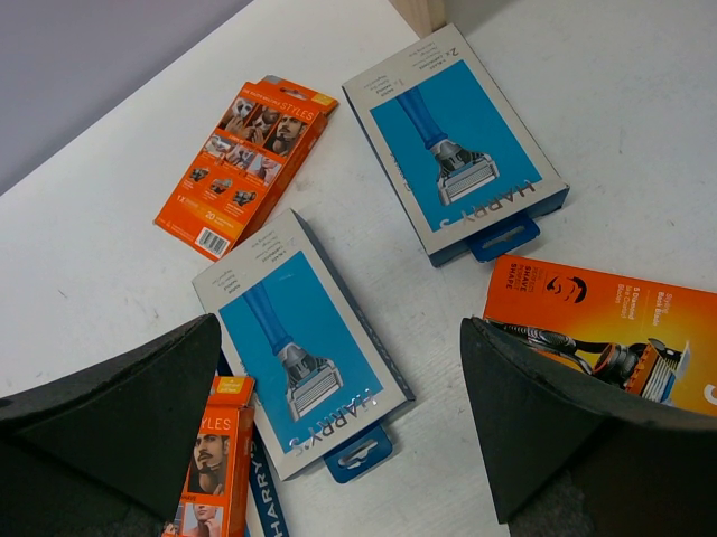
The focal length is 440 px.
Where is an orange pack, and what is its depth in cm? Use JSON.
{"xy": [247, 145], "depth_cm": 42.4}
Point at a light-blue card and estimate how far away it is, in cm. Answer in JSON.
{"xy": [297, 358], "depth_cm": 34.2}
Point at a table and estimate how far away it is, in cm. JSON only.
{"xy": [90, 257], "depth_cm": 48.1}
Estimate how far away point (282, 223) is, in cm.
37.8
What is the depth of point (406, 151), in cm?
36.4
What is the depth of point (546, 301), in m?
0.306
